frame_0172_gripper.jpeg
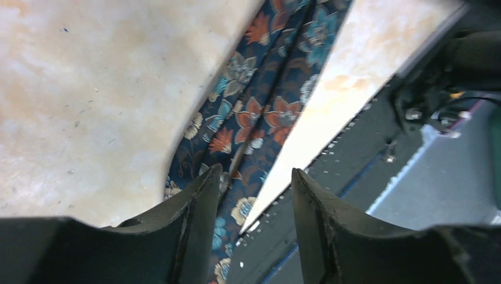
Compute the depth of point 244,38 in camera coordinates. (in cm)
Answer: 17.0 cm
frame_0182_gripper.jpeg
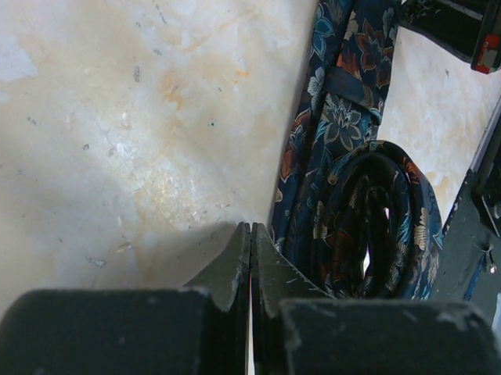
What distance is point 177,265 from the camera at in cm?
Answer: 13.5 cm
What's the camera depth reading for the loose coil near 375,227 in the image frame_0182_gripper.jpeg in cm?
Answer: 14.3 cm
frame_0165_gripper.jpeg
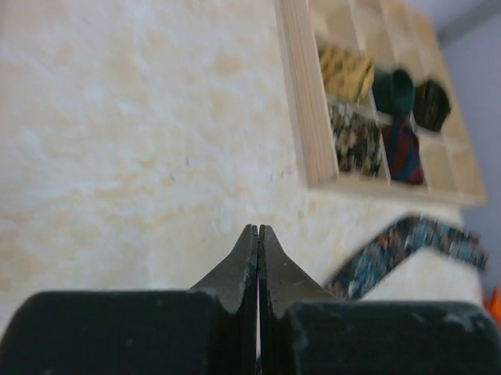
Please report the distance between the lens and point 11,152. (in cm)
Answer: 26.1 cm
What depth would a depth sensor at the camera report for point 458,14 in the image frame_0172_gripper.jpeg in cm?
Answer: 27.4 cm
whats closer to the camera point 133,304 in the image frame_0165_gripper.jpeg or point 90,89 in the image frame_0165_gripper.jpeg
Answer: point 133,304 in the image frame_0165_gripper.jpeg
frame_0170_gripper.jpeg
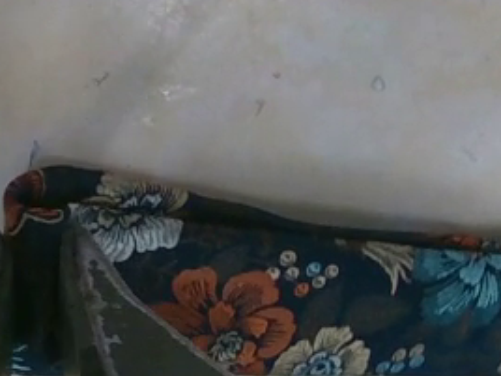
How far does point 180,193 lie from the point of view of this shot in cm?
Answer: 15.9 cm
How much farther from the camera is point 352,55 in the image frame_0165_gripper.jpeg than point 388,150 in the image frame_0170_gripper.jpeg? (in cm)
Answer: 31.4 cm
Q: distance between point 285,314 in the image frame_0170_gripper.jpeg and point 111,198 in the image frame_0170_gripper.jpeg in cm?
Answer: 4.3 cm
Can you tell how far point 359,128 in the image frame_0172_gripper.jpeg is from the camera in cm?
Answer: 25.4 cm
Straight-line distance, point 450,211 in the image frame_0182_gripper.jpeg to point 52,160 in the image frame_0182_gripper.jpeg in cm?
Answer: 29.2 cm
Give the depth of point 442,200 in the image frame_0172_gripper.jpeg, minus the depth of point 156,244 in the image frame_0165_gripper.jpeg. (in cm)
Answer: 9.3 cm
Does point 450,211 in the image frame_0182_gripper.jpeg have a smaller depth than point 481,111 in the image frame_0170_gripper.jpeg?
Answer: no
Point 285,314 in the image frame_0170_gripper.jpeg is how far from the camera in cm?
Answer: 16.8 cm
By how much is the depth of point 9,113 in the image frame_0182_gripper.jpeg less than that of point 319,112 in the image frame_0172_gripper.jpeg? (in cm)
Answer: 12.0 cm
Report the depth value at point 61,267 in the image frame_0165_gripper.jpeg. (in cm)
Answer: 25.6 cm
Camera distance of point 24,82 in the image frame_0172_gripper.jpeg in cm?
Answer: 12.5 cm
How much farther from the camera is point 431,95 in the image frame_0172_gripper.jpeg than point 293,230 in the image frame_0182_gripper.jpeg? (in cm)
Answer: 11.3 cm
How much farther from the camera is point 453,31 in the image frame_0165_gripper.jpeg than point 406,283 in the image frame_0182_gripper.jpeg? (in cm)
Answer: 66.3 cm
